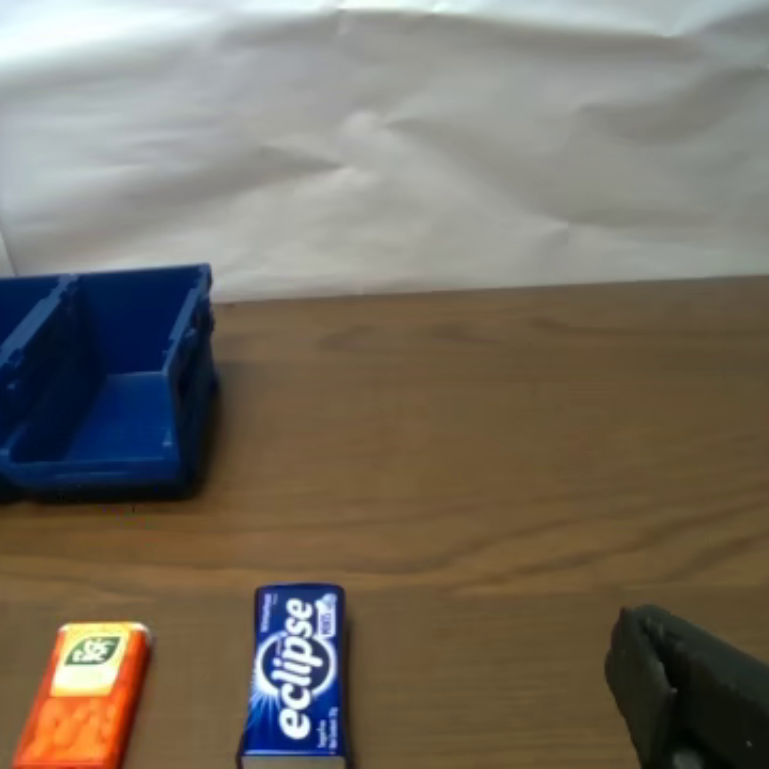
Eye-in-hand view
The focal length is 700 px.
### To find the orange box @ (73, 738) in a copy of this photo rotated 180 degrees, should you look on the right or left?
right

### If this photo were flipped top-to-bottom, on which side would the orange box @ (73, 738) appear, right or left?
left

